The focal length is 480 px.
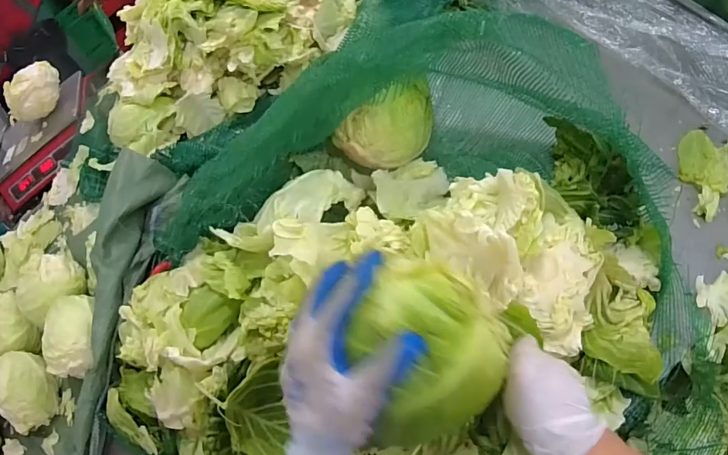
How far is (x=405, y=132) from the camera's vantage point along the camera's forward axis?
0.594 metres

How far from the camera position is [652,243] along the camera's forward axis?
0.507 m

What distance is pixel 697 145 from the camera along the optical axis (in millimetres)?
566

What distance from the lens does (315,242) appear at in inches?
20.71

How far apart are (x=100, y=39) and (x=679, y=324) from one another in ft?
6.895

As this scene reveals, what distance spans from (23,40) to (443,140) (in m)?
1.525

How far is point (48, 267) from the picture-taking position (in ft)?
2.142

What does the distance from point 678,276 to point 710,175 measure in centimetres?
20.8

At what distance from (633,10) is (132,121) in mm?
978

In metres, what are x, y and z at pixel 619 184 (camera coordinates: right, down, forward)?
(0.321, -0.053, 0.535)

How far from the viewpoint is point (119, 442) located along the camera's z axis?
1.841ft

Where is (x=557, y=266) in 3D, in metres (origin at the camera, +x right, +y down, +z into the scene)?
(0.201, 0.041, 0.466)

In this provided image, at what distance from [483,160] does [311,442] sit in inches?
18.79

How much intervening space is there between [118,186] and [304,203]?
323mm

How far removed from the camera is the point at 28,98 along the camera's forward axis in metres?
0.868

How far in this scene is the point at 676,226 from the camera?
0.527 meters

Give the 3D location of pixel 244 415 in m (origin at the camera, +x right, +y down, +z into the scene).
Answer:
(-0.133, 0.207, 0.484)

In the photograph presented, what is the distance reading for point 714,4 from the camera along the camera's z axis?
0.646 m
